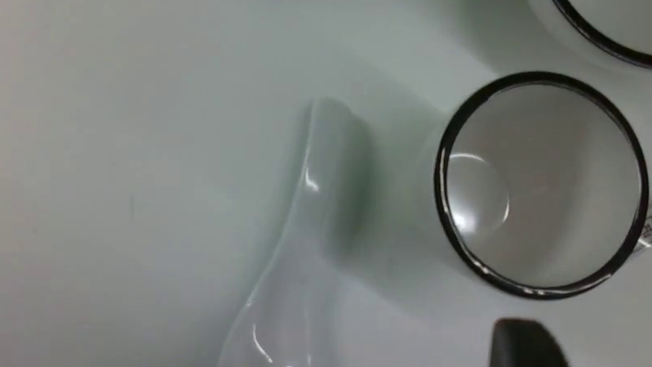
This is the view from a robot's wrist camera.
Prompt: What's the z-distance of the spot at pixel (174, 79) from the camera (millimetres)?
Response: 314 millimetres

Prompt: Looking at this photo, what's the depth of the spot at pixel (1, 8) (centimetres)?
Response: 30.4 centimetres

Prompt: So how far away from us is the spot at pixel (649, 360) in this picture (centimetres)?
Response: 33.9 centimetres

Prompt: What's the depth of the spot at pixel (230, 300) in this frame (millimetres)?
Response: 309 millimetres

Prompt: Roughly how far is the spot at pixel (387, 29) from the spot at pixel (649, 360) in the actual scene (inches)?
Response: 7.6 inches

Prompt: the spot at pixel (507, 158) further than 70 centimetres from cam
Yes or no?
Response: no

